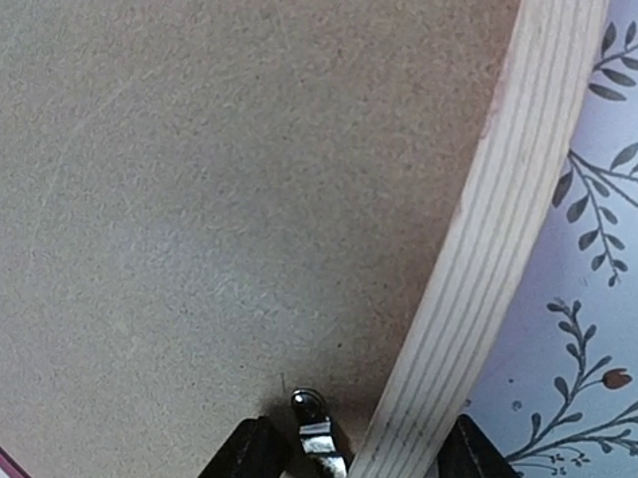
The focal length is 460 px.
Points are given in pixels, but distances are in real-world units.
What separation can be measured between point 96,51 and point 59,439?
0.418 ft

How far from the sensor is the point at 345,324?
9.1 centimetres

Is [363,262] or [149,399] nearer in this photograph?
[363,262]

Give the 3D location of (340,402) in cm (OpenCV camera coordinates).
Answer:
(0.4, 3.5, 9.5)

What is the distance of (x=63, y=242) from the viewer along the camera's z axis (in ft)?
0.373

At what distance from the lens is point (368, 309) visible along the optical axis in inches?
3.52

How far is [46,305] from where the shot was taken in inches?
4.80

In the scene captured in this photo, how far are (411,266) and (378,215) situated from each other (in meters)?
0.012

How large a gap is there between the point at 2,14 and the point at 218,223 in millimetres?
111

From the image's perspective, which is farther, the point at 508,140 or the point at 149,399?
the point at 149,399

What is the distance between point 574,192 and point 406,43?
0.044 metres

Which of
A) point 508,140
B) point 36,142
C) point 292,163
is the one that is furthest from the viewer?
point 36,142

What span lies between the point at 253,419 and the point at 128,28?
9.4 cm

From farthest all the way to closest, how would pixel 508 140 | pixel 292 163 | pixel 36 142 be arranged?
1. pixel 36 142
2. pixel 292 163
3. pixel 508 140

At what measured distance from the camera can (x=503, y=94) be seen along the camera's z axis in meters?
0.067

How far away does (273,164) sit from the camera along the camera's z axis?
0.295 ft

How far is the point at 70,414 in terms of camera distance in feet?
0.421

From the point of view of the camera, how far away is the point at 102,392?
119 mm

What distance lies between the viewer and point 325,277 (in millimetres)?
91

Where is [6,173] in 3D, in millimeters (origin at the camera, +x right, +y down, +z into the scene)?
(-99, -18, 120)

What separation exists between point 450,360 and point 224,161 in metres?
0.059

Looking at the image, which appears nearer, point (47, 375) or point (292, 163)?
point (292, 163)

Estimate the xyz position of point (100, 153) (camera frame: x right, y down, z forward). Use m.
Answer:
(-0.055, -0.020, 0.104)
